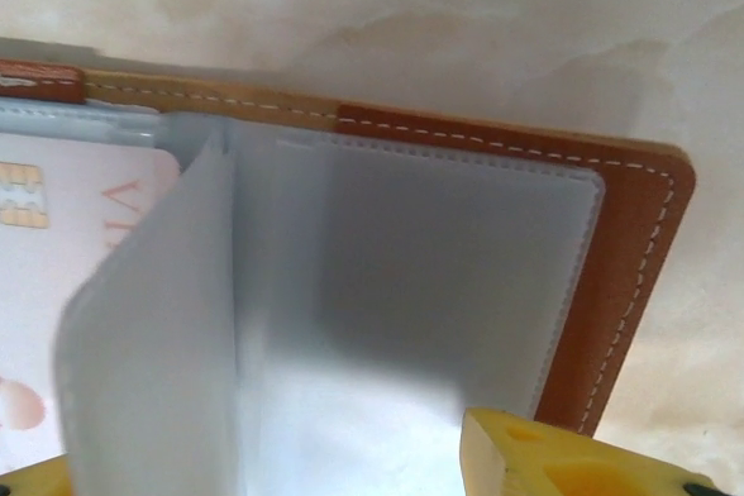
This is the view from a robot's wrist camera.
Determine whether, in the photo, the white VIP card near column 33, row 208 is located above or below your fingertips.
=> Above.
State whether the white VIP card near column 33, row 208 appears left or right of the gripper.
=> Left.
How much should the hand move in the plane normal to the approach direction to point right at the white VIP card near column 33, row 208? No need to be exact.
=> Left 5 cm; up 4 cm.
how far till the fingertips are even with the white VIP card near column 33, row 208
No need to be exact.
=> 1 cm.
